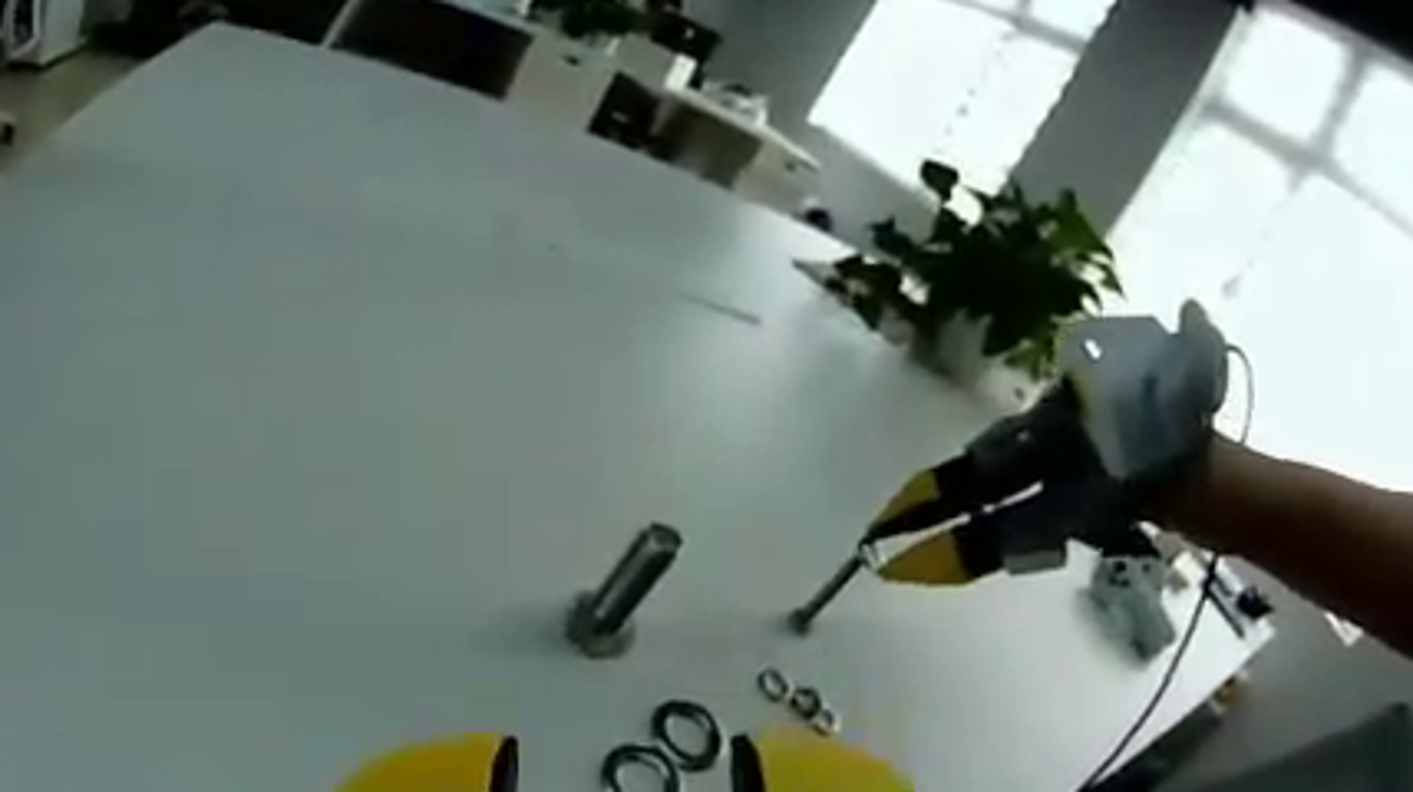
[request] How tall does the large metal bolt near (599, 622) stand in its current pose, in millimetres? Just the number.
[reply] 66
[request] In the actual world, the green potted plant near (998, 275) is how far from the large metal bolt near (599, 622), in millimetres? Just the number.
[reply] 928
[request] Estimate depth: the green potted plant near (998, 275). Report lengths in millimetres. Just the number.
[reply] 935
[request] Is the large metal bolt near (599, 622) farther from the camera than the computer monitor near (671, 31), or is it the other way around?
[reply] computer monitor
